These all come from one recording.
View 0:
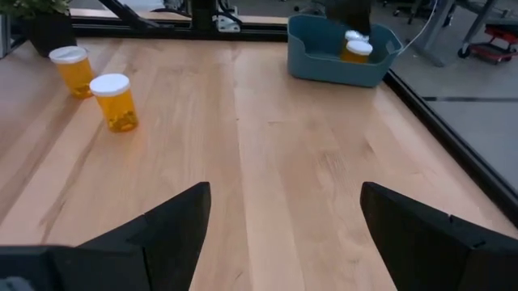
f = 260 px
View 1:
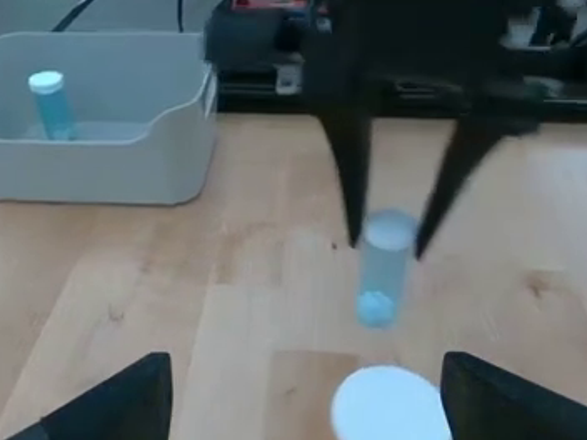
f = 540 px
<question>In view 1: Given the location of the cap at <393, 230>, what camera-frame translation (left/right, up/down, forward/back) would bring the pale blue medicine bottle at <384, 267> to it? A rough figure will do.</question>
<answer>right 2 millimetres; up 17 millimetres; back 8 millimetres</answer>
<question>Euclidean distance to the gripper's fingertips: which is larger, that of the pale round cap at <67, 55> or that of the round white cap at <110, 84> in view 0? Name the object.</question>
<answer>the pale round cap</answer>
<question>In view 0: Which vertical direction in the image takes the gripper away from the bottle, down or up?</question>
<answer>down</answer>
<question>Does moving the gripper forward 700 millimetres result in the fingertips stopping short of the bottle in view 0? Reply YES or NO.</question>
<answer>NO</answer>
